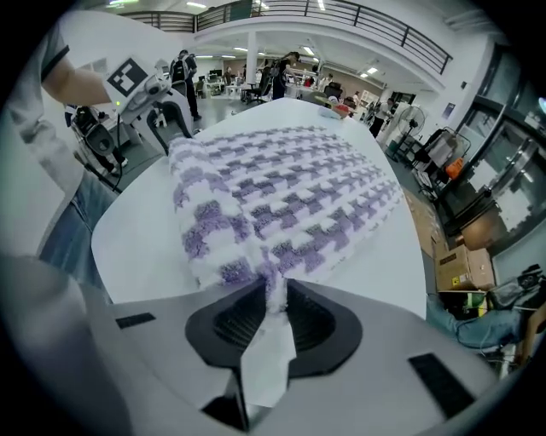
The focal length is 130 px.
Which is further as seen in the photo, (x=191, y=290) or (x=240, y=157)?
(x=240, y=157)

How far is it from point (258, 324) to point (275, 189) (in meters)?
0.158

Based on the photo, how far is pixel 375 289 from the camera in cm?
12.9

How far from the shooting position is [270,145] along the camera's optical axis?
26.2cm

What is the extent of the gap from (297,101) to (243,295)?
3.241 ft

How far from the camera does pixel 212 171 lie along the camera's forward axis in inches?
5.72

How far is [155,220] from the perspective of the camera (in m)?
0.143

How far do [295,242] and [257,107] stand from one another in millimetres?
598

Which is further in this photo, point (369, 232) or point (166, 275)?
point (369, 232)

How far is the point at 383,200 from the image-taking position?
218 millimetres

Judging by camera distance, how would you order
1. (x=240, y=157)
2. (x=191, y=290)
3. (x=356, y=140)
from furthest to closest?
(x=356, y=140) → (x=240, y=157) → (x=191, y=290)

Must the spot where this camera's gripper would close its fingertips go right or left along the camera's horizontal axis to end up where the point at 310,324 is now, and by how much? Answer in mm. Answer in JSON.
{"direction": "right", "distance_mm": 30}

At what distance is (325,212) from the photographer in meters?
0.175

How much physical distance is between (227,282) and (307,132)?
0.419m

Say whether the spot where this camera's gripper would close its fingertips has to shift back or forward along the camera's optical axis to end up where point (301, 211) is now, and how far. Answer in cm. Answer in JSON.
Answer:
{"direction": "forward", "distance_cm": 5.7}

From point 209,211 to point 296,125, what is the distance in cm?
40.7

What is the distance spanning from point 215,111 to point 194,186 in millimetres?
4038

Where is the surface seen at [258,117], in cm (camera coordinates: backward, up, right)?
(-37.6, 34.1, -5.7)

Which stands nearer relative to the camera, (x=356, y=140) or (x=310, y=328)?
(x=310, y=328)

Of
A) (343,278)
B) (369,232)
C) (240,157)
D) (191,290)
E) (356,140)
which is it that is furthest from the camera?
(356,140)

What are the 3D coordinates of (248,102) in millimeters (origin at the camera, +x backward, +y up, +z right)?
(-3211, 3570, -839)

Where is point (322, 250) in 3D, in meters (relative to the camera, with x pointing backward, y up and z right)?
(-0.147, -0.042, 0.057)

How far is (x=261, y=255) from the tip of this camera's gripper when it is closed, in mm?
20

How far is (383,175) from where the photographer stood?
0.282 metres

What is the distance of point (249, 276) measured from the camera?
102 millimetres

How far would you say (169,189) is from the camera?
0.567 ft

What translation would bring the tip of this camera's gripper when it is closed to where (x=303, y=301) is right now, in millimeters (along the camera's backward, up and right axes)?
(30, -4, 26)
